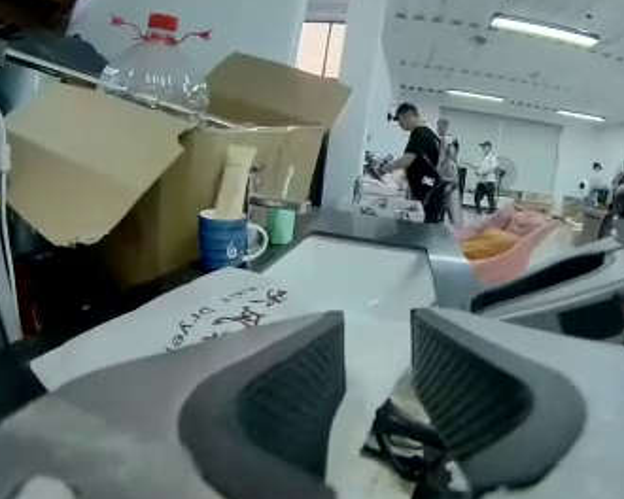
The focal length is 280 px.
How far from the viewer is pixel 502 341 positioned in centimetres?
7.2

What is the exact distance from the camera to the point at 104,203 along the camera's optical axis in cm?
32.8

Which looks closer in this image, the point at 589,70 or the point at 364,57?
the point at 364,57

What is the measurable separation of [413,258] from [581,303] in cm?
54.9

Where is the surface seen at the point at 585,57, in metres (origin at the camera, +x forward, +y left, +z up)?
(1.956, -3.349, 2.179)

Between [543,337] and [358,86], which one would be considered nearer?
[543,337]

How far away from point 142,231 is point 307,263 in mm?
323

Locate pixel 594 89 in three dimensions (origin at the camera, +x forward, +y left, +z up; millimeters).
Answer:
(2549, -4292, 2182)

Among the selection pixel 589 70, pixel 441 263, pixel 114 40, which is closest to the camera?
pixel 441 263

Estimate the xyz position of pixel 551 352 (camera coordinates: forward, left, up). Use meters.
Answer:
(0.062, -0.061, -0.032)

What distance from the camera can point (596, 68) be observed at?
80.94 inches

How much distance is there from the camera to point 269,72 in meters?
0.96

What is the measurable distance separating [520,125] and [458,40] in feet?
5.28

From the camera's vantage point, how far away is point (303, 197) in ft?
3.01

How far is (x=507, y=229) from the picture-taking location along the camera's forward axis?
151.0cm

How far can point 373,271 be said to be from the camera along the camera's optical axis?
22.43 inches

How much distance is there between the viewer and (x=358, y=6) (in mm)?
1484

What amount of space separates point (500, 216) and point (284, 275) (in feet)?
5.44

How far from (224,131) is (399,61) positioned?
4.38 meters

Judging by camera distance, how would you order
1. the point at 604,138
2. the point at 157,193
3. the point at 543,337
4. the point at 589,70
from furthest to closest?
the point at 604,138
the point at 589,70
the point at 157,193
the point at 543,337

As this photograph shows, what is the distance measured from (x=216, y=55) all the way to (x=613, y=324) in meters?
1.43

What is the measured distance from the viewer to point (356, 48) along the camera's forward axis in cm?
158.3

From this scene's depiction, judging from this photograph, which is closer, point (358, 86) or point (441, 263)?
point (441, 263)
